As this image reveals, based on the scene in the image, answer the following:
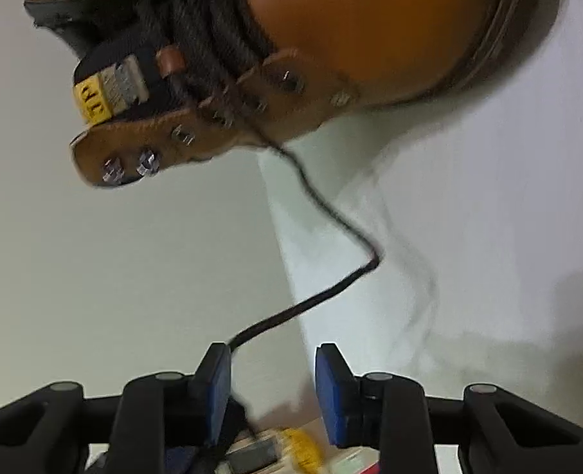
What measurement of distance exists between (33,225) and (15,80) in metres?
0.483

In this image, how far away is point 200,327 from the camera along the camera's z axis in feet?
5.341

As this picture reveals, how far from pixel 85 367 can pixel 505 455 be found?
1.621 m

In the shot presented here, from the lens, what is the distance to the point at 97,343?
147.3 centimetres

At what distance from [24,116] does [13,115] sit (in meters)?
0.040

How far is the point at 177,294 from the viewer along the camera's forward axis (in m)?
1.589

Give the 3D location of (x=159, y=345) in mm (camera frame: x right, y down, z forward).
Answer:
(-452, 367, 1565)

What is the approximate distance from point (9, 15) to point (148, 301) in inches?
43.34

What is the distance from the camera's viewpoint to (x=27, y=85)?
1.330m

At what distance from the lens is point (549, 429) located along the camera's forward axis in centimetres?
7.2

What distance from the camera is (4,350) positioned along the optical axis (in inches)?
52.57

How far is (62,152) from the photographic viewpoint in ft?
4.587

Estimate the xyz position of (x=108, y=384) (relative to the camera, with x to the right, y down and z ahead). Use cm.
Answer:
(-62.2, 49.8, 149.2)

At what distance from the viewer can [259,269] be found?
172.0 cm

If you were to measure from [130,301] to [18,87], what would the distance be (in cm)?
80.8

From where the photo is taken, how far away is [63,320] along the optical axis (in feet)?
4.667

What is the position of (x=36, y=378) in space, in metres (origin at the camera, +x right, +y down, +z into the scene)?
(-0.847, 0.466, 1.384)

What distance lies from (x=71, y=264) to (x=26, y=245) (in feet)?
0.526
